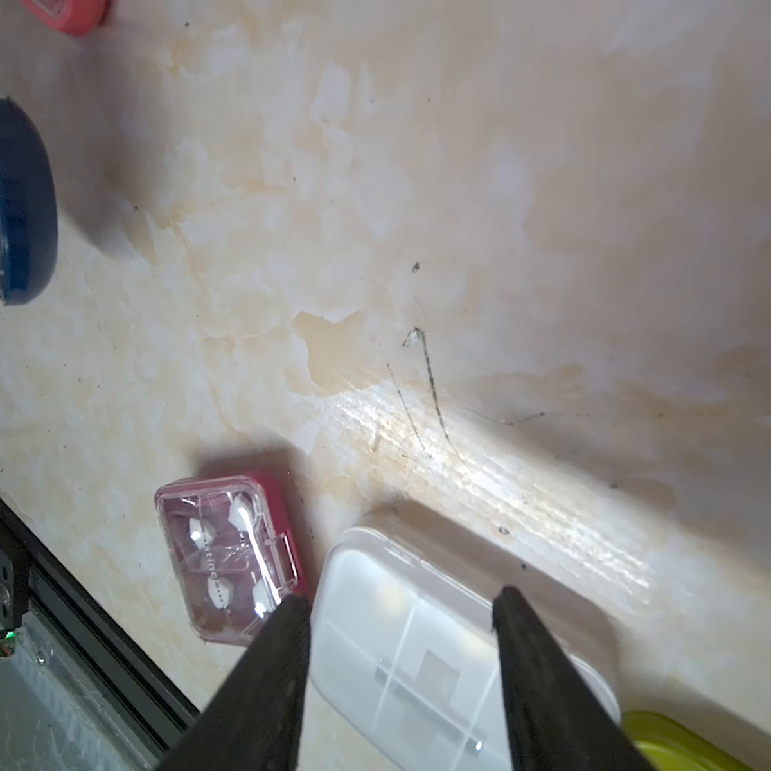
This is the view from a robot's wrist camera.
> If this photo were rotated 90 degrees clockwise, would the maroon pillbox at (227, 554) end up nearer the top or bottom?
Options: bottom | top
top
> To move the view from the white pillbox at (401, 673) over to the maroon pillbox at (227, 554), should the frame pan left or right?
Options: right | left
left
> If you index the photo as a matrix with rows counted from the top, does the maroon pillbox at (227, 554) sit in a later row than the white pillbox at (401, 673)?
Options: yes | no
no
